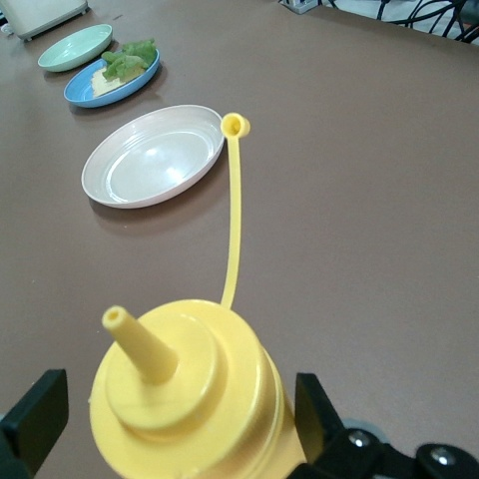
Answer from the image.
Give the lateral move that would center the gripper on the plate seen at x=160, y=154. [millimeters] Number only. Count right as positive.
-52
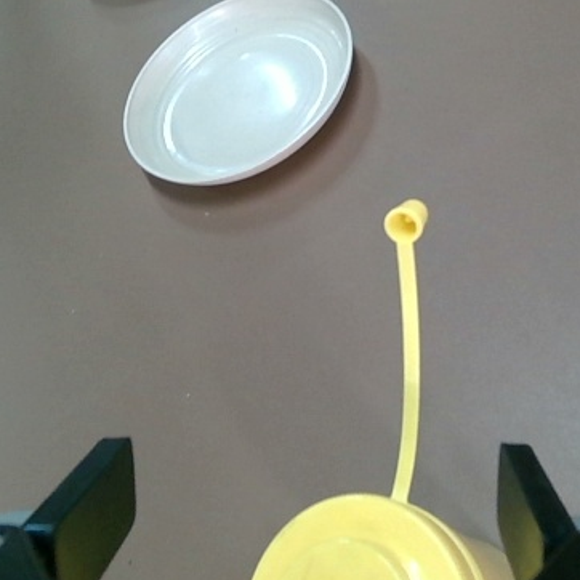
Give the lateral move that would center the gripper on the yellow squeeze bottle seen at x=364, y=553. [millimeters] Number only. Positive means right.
+11
